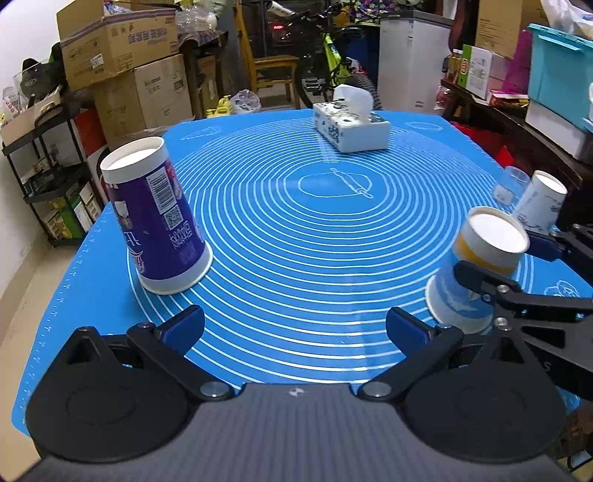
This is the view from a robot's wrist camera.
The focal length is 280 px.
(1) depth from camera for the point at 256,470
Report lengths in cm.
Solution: Approximately 3.6 cm.
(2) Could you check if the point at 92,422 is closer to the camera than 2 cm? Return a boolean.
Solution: false
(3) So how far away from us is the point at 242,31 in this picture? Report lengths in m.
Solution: 1.532 m.
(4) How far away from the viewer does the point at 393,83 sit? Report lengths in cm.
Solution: Depth: 151.0 cm.
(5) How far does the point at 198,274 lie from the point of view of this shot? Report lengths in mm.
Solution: Its depth is about 243 mm.
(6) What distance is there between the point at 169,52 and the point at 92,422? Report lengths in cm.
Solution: 131.8 cm or so.
